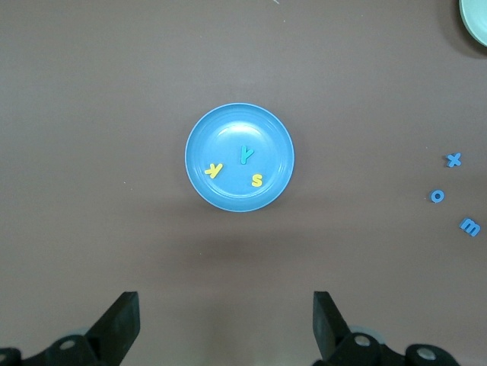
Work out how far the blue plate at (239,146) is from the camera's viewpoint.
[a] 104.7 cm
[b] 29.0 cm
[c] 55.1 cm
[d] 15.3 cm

c

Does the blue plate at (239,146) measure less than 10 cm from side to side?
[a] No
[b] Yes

a

